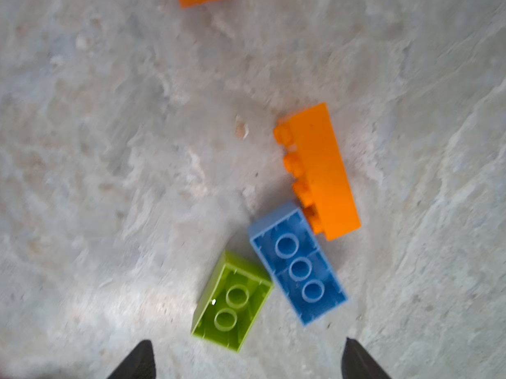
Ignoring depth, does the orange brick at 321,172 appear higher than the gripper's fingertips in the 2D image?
yes
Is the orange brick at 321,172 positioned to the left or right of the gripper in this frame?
right
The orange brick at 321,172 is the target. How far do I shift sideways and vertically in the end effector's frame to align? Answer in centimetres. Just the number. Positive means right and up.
3.8, 3.3
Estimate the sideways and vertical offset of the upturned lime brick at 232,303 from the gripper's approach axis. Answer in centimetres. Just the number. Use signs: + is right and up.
-0.8, -4.1
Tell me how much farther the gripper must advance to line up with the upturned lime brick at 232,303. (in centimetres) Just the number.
5.8
